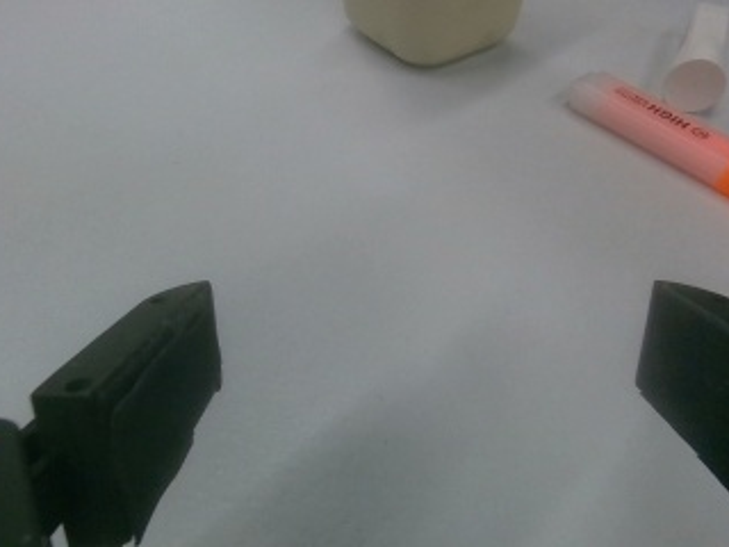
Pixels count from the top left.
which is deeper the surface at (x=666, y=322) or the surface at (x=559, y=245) The surface at (x=559, y=245).
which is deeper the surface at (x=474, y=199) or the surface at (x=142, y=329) The surface at (x=474, y=199).
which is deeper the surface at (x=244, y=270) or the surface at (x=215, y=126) The surface at (x=215, y=126).
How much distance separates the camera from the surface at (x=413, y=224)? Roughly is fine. About 194 mm.
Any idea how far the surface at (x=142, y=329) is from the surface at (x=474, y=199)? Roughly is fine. About 155 mm.
